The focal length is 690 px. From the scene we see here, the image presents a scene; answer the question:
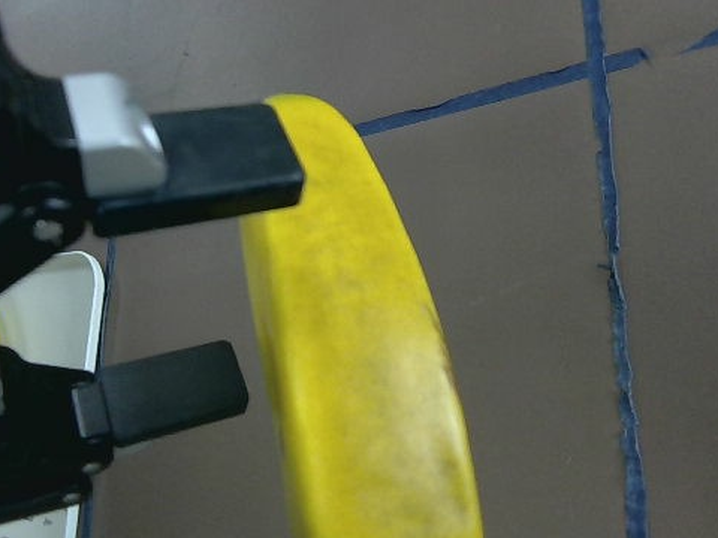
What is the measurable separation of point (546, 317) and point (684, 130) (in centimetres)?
11.4

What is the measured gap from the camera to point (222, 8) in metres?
0.553

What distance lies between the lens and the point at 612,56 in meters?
0.372

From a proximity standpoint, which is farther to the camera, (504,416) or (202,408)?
(504,416)

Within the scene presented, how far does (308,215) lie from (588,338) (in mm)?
249

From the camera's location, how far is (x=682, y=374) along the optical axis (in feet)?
1.075

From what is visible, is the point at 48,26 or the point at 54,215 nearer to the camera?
the point at 54,215

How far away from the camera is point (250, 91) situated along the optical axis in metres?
0.517

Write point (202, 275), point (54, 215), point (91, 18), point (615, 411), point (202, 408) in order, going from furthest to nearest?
point (91, 18) → point (202, 275) → point (615, 411) → point (202, 408) → point (54, 215)

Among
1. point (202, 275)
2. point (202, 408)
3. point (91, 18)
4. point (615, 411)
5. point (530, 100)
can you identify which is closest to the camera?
point (202, 408)

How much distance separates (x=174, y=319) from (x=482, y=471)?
0.260m

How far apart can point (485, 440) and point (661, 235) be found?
0.448 ft

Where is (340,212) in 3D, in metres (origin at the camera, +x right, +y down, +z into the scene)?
(-0.004, -0.012, 0.144)

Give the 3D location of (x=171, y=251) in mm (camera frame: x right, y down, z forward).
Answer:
(-147, -13, 533)

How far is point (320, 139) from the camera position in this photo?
0.511 ft

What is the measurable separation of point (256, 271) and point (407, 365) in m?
0.040

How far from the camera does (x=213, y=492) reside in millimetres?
466

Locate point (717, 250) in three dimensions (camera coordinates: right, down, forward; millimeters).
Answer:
(166, -9, 329)

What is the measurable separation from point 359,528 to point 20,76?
3.74 inches

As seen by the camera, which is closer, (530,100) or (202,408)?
(202,408)

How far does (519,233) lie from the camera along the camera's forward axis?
382mm

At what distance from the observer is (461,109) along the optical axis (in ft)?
1.363

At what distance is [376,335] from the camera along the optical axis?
0.432 feet
